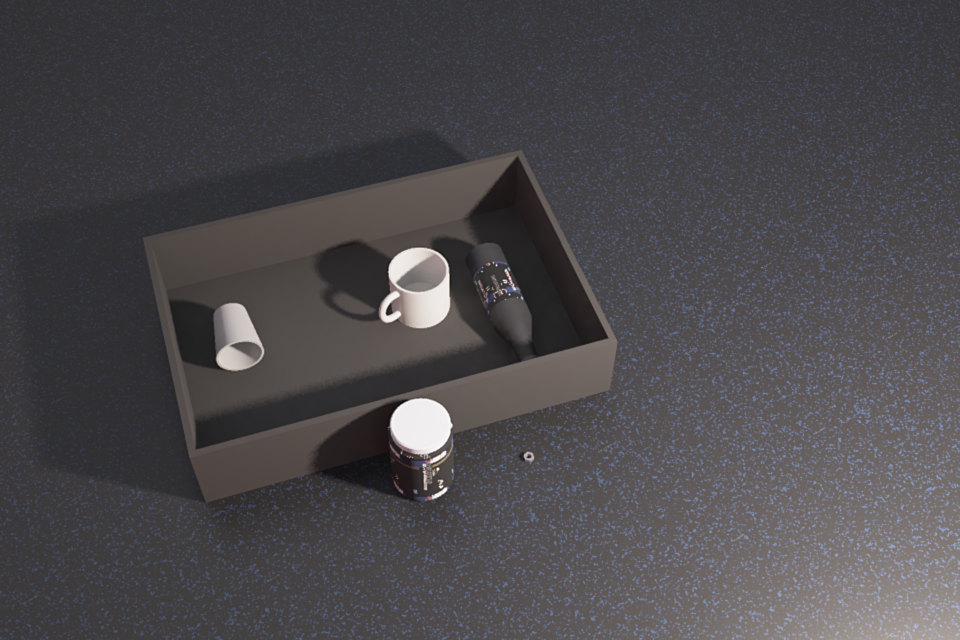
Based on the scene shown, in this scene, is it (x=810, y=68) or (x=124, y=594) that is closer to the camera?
(x=124, y=594)

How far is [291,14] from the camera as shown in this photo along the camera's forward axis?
2265 mm

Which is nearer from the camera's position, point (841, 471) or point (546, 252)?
point (841, 471)

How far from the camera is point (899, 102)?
212.5 cm

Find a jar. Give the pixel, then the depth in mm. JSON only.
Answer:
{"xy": [421, 449], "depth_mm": 1517}

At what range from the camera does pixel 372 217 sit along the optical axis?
186.9 cm

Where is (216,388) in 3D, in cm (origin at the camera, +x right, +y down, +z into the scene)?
(-38.8, 10.1, 173.2)

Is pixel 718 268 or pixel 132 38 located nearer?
pixel 718 268

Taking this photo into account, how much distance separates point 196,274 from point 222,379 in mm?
197

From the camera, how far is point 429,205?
1.891m

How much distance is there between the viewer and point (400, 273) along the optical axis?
1814 mm

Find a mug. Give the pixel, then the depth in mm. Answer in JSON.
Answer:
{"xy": [417, 278], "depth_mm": 1844}

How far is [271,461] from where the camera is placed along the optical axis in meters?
1.594

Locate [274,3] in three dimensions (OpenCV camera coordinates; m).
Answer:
(-0.399, -0.615, 2.285)

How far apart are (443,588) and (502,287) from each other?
47.0 cm

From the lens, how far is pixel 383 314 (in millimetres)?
1755

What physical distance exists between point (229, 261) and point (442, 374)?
1.276ft

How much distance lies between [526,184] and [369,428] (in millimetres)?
495

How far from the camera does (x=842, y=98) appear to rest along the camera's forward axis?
2131 millimetres
